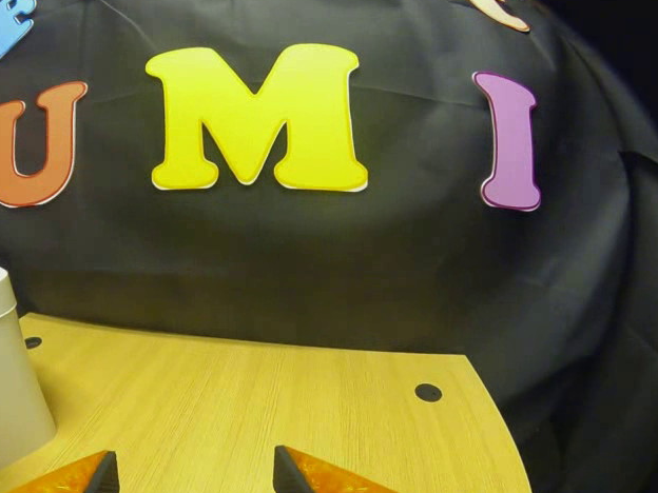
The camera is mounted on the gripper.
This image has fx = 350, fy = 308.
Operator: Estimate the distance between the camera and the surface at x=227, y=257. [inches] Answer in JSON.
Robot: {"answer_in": 22.2}
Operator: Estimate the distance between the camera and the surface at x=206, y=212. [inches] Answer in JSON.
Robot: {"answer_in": 21.2}
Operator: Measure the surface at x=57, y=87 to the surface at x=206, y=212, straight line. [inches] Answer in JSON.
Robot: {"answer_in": 17.3}
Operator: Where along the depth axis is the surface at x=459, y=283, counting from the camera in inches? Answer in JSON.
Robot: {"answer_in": 24.1}
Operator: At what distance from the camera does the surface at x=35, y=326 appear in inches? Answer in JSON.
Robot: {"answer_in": 21.9}
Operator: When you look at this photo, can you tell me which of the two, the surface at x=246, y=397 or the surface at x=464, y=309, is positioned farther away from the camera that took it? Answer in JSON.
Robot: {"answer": "surface at x=464, y=309"}
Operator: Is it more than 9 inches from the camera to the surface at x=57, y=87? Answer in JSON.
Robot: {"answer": true}
